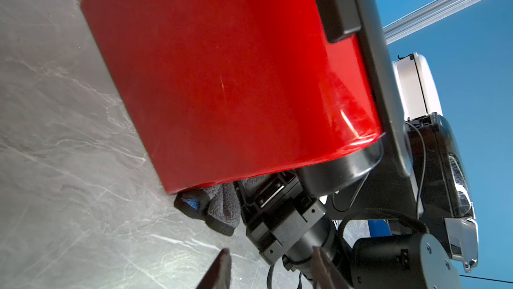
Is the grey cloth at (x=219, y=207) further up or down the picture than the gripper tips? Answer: up
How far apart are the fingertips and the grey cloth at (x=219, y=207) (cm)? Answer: 9.4 cm
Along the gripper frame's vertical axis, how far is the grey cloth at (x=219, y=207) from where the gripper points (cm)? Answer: down 3.7 cm
